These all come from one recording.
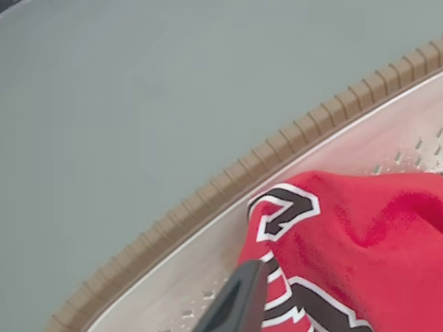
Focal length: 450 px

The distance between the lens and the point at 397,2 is 398 mm.
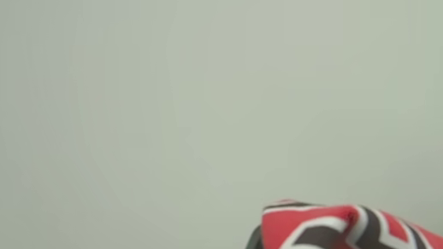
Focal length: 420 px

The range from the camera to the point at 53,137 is 612 mm.
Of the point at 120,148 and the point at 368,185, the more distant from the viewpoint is the point at 368,185.
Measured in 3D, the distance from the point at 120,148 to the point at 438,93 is 579 mm.
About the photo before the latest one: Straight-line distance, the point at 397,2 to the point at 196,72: 188 mm.
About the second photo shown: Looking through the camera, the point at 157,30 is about 640 mm away.
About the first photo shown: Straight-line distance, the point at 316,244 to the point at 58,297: 267 mm.
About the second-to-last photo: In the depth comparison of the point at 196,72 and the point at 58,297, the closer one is the point at 58,297.
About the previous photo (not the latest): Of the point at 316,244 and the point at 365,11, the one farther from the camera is the point at 365,11.
